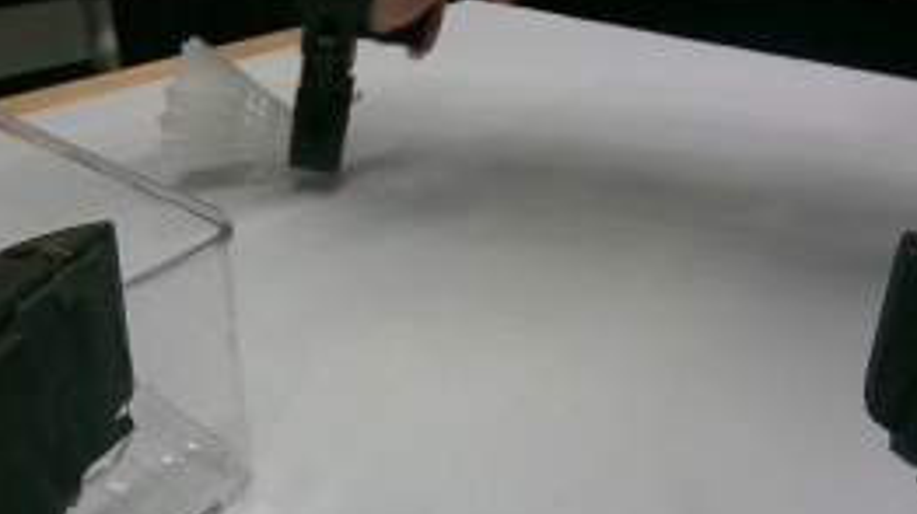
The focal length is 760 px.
1. Find the true width of the white plastic shuttlecock. No need to be exact.
5 cm
2. Tell me the distance between the camera and the white plastic shuttlecock. No need to be exact.
34 cm
